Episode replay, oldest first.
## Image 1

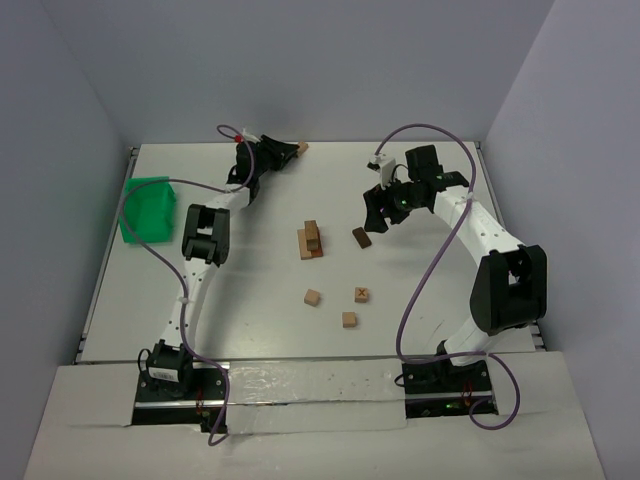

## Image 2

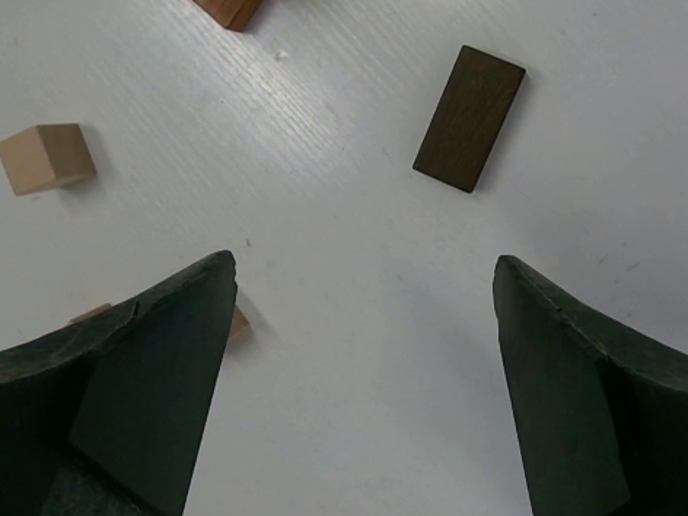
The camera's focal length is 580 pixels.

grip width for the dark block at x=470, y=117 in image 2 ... 0.030 metres.
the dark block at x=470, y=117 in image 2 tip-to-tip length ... 0.059 metres.
